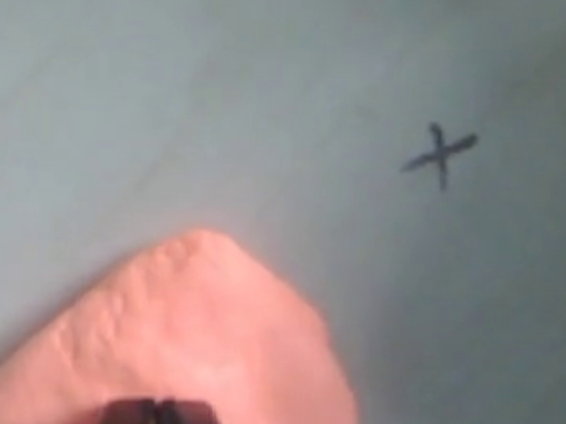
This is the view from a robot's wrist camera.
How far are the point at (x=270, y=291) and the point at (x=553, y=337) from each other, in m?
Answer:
My estimate is 0.044 m.
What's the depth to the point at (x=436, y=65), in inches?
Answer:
5.2 in, roughly.
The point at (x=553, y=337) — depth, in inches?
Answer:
Close to 5.7 in.
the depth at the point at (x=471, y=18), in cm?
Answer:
Approximately 13.1 cm.
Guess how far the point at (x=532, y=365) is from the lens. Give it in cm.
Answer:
14.5 cm, roughly.
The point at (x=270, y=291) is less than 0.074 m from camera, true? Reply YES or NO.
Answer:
NO
